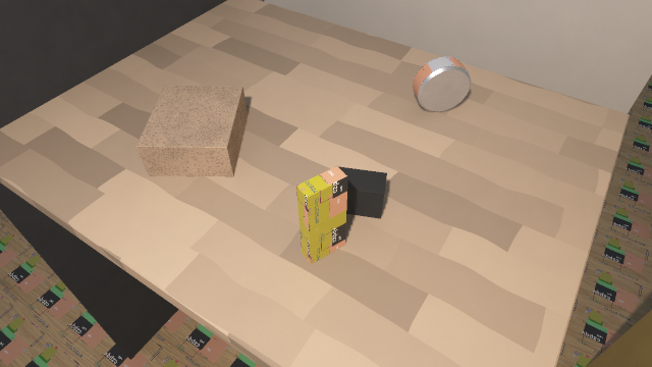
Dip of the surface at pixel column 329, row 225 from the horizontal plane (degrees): 90
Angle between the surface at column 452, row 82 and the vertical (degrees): 0
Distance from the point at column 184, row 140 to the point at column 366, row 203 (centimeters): 25.6
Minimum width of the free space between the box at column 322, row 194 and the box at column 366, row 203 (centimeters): 3.4
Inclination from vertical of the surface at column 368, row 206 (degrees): 0
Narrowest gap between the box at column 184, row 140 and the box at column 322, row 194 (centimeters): 16.3
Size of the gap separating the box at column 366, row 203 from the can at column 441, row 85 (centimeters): 18.9
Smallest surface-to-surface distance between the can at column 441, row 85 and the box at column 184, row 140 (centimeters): 26.6
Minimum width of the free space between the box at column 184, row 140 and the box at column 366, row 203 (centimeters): 14.7
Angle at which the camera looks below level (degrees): 47
